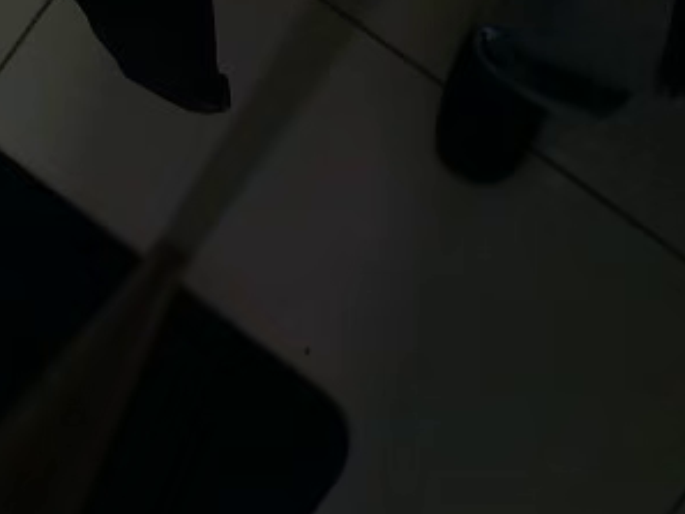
Using depth, how far is the spot at pixel (x=409, y=95) from the spot at pixel (x=663, y=436) in cm?
28.3 centimeters

Using depth, how far is the spot at pixel (x=111, y=137) from the spot at pixel (x=446, y=210) in cm?
23.9 centimeters

Using depth, how far is the spot at pixel (x=683, y=469) from the spot at pixel (x=437, y=139) in cm?
27.4 centimeters

